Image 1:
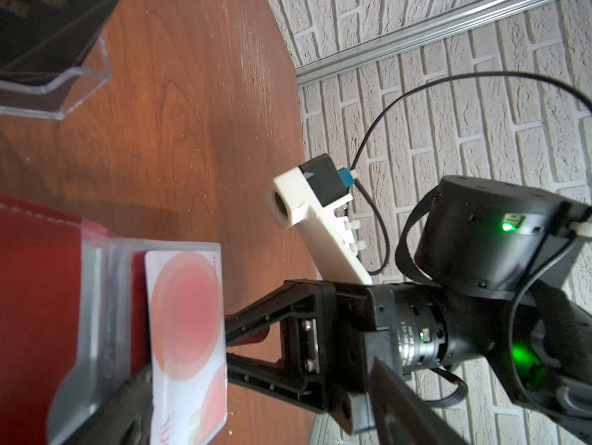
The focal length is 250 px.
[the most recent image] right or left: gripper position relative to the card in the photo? right
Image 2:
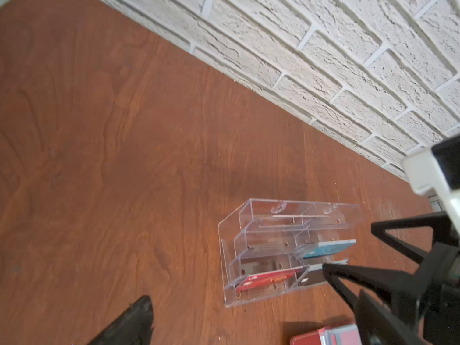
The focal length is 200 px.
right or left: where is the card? right
